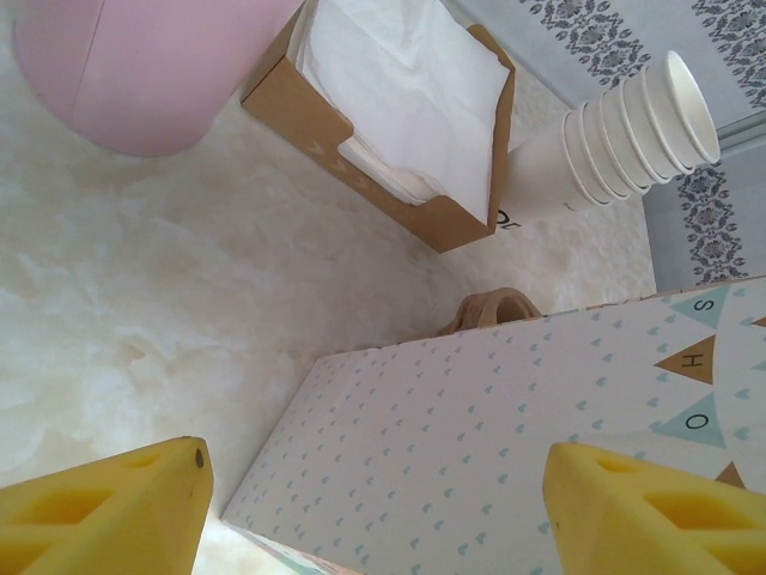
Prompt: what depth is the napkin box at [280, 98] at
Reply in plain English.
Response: That's 29.9 centimeters.

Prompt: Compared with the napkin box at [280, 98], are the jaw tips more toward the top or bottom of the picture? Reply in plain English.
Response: The jaw tips are nearer the bottom of the picture than the napkin box at [280, 98].

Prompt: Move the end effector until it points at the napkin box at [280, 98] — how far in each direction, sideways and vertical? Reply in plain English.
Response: Translate 6.3 centimeters left and 5.1 centimeters up.

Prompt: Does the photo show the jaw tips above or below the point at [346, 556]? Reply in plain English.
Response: The jaw tips appear above the point at [346, 556] in the photo.

